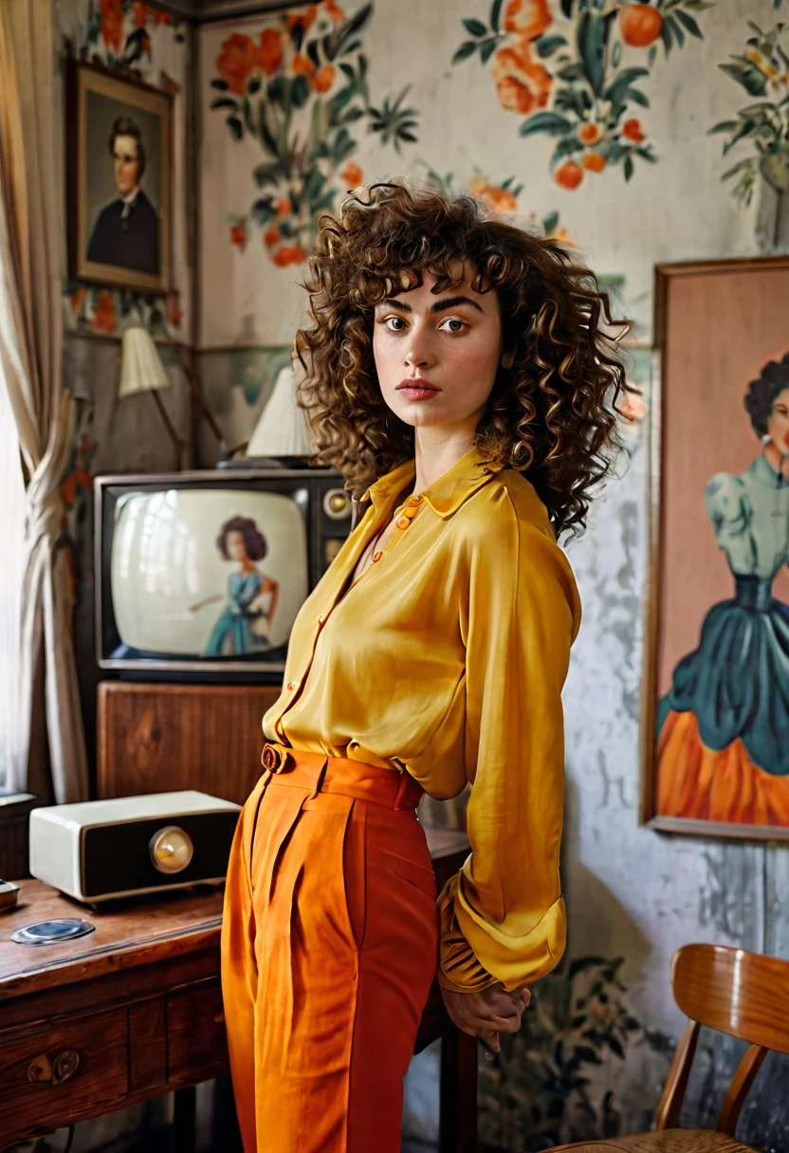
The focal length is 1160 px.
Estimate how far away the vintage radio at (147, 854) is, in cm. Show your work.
Edges: (30, 859), (233, 836)
Actual size: about 28.1 cm
Size in pixels = sqrt((233 - 30)^2 + (859 - 836)^2) = 204 px
Depth = focal length * actual size / size in pixels = 1160 * 28.1 / 204 = 159.8 cm
